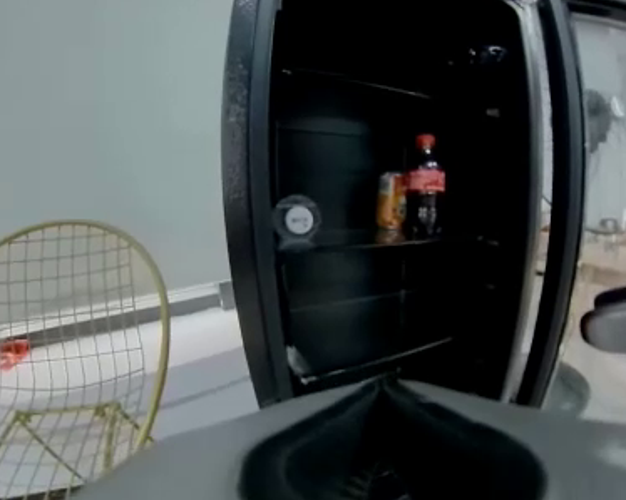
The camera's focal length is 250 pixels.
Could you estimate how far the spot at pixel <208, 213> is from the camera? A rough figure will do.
Roughly 790 millimeters
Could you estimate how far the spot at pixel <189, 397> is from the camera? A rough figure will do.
Roughly 597 millimeters
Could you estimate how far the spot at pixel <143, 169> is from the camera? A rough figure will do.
Roughly 681 millimeters
